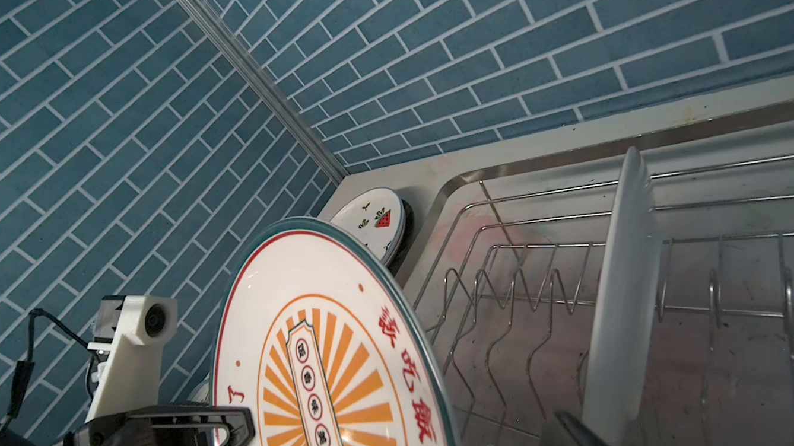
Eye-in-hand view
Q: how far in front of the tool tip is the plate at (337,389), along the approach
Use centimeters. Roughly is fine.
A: 7
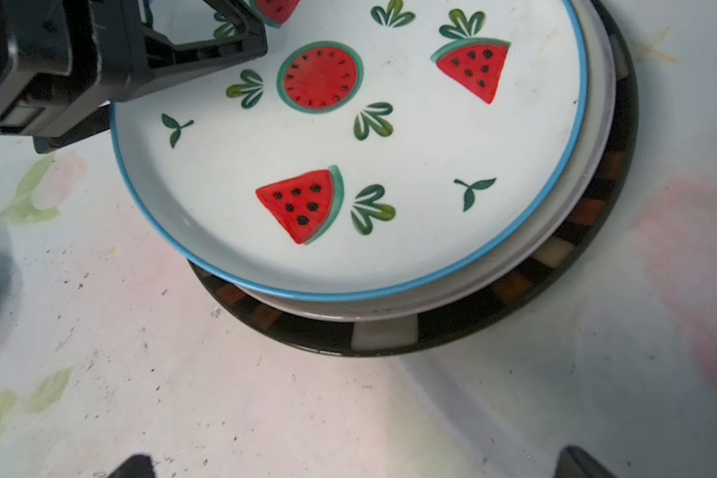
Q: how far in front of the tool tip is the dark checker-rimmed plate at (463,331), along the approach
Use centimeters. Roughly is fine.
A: 6
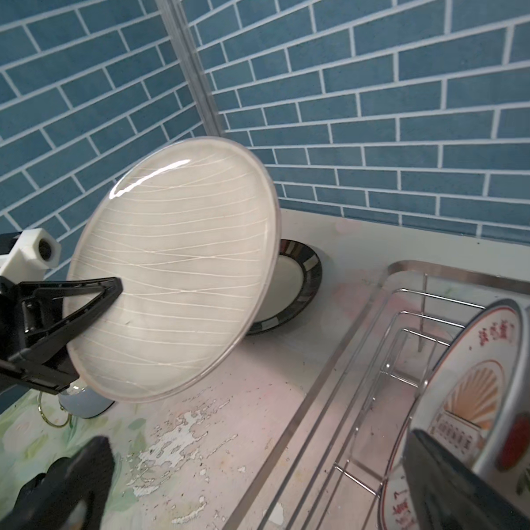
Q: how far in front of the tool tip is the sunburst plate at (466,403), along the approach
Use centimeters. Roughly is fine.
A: 10
